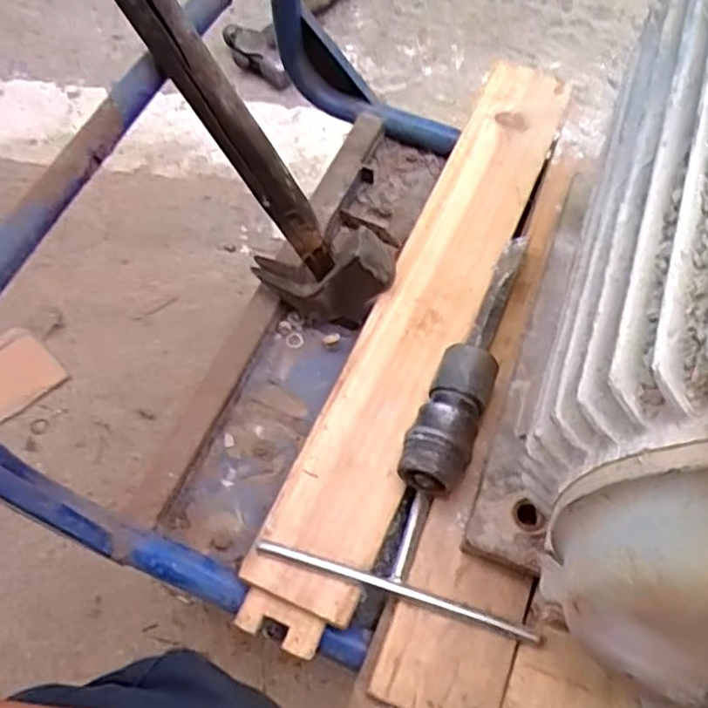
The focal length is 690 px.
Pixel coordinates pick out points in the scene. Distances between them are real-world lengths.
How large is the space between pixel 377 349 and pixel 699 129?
0.943 feet

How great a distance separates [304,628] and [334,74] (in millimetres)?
519

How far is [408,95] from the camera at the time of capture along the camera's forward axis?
3.727ft

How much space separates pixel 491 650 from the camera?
432mm

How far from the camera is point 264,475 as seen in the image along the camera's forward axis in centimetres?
52.6

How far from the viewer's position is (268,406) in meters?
0.557

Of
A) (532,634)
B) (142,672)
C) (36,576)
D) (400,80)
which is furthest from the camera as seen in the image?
(400,80)

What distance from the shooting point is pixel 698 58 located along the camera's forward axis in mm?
299

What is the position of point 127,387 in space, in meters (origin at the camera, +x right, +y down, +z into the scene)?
(-0.268, 0.040, 0.821)

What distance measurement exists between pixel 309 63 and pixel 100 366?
422 mm

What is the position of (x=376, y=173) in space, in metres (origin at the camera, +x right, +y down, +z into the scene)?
(0.022, -0.177, 0.676)

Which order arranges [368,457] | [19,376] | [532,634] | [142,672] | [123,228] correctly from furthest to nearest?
[123,228]
[19,376]
[368,457]
[532,634]
[142,672]

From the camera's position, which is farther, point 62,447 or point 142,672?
point 62,447

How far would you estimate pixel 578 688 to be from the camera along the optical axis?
16.90 inches

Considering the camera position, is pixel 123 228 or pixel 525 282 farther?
pixel 123 228

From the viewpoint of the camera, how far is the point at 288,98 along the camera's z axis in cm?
114.0

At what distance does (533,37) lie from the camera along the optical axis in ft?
3.649

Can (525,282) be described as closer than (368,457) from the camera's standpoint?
No

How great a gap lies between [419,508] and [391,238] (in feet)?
0.864

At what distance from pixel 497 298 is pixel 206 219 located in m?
0.567

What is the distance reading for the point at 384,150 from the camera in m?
0.694

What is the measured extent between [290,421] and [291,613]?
0.154 meters

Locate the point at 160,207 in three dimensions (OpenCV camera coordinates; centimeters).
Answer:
(-26.7, -20.3, 95.6)
